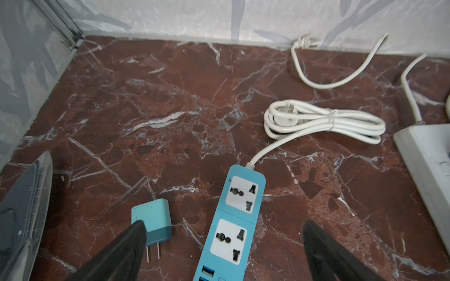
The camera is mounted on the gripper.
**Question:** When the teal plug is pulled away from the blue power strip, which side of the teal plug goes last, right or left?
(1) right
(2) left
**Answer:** (1)

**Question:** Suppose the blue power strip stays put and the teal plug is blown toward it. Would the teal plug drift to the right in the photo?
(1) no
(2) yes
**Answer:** (2)

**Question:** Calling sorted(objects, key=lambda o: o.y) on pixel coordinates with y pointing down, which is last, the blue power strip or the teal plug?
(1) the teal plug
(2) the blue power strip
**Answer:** (2)

